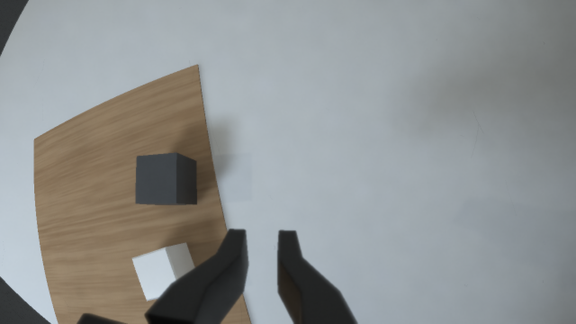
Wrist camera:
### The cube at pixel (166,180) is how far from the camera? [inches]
7.7

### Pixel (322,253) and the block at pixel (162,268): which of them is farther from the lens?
pixel (322,253)

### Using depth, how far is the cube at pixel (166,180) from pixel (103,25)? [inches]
10.3

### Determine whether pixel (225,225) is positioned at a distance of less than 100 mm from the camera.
No

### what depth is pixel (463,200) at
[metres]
0.209

